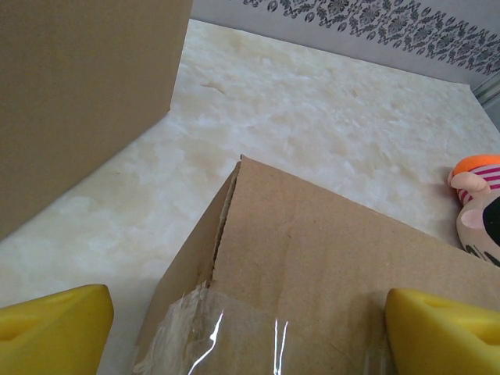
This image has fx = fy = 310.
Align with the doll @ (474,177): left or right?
right

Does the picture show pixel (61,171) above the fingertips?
yes

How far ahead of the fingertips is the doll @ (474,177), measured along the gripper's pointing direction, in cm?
about 28.0 centimeters

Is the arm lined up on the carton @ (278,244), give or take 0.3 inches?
no

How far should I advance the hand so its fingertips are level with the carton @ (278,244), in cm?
about 0.7 centimeters

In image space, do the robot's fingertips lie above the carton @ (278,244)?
no

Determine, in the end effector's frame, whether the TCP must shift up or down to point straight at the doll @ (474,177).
down

